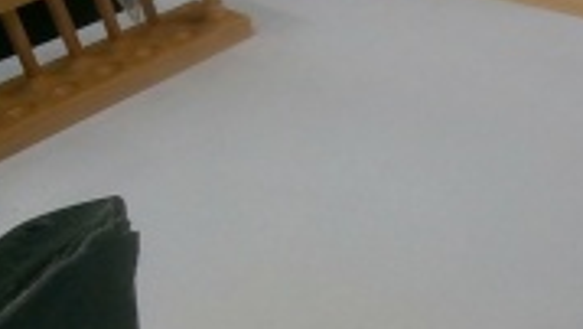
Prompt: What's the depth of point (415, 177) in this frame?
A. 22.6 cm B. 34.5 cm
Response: B

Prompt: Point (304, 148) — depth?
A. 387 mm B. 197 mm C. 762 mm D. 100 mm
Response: A

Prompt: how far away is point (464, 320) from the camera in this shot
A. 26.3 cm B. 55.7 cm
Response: A

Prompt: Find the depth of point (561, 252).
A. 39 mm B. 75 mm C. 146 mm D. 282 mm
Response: D

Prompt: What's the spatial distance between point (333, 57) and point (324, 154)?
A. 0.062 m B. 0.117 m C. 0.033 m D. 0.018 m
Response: B

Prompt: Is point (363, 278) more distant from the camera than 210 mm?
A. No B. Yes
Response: B

